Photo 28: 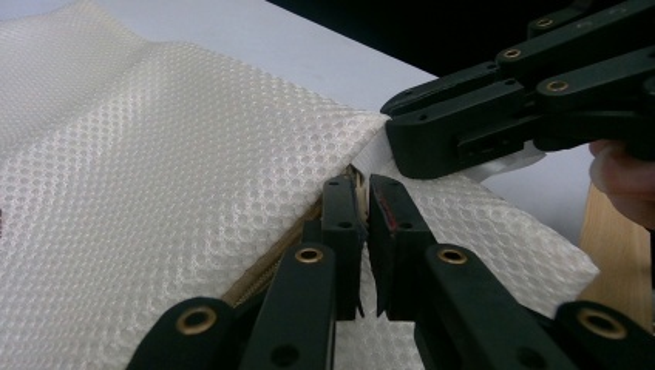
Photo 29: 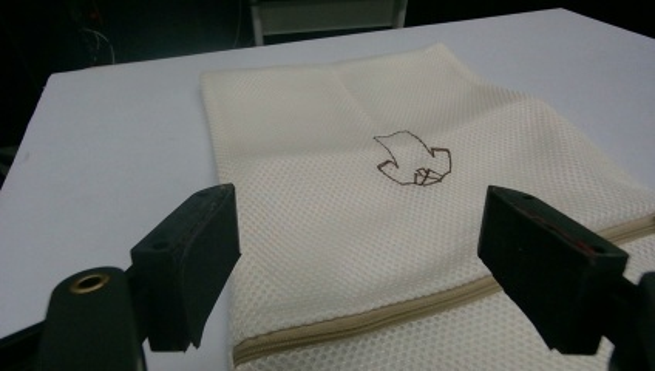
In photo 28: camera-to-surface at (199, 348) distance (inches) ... 2.0
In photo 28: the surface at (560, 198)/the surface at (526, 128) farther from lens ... surface at (560, 198)
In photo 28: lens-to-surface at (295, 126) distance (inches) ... 5.7
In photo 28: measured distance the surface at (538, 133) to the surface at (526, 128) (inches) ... 0.2
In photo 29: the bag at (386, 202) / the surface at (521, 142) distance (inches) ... 5.3
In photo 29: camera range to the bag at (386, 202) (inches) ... 9.5
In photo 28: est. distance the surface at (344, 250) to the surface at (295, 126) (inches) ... 3.2
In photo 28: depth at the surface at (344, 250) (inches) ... 3.0
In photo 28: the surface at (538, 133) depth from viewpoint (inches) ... 5.0
